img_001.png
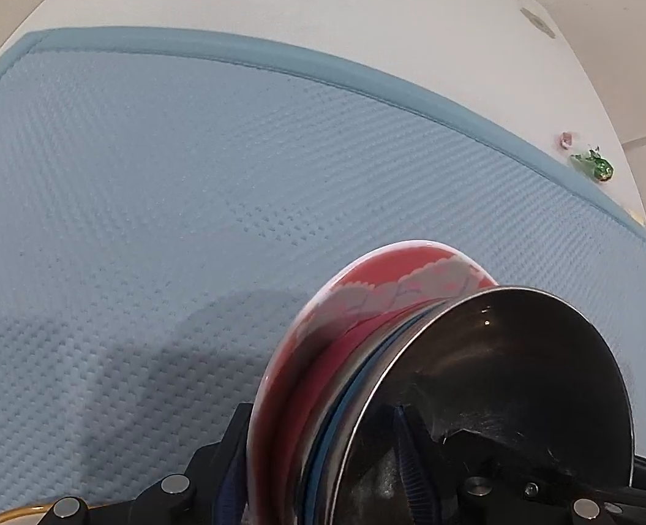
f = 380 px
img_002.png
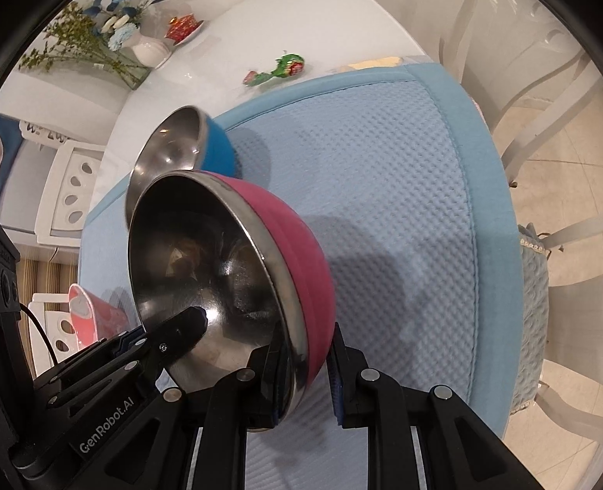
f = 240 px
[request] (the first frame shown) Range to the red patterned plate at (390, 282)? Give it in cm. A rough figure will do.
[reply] 11 cm
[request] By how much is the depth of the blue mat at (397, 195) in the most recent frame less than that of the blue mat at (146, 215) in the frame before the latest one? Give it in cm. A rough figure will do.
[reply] 3 cm
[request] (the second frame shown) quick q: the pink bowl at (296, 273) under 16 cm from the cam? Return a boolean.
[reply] True
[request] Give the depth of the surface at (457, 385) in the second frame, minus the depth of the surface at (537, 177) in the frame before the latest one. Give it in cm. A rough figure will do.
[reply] -16 cm
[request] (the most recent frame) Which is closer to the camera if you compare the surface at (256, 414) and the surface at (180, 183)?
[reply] The surface at (256, 414)
